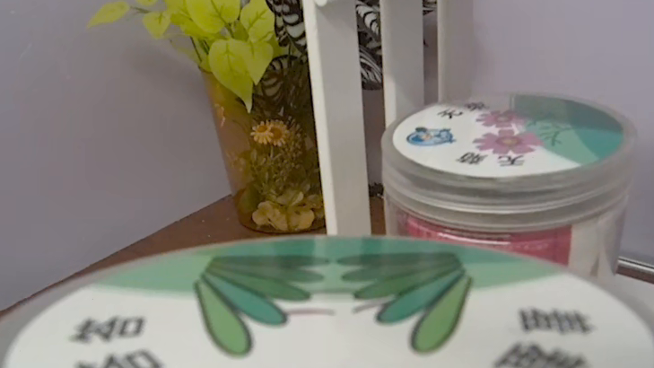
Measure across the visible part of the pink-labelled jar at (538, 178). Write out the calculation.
Real span ≈ 8.1 cm
Opposite edges: (383, 145), (626, 197)
Span in pixels = √((626 − 383)² + (197 − 145)²) = 249 px
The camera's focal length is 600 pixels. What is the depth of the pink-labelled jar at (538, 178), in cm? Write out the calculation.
Distance = focal length × real span / span in pixels = 600 × 8.1 / 249 = 19.5 cm
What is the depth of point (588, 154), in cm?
19.3
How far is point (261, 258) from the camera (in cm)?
9.3
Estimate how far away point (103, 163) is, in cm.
68.4
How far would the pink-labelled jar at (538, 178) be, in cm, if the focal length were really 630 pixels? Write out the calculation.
Distance = focal length × real span / span in pixels = 630 × 8.1 / 249 = 20.5 cm
